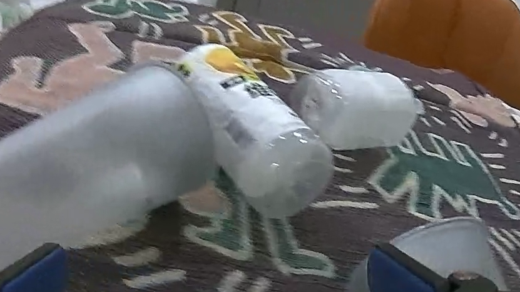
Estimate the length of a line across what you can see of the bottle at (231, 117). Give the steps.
Real span: about 13.5 cm
Edges: (177, 62), (314, 200)
Span in pixels = sqrt((314 - 177)^2 + (200 - 62)^2) = 194 px
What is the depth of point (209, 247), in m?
0.263
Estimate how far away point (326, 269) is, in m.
0.272
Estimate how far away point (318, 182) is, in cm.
29.3
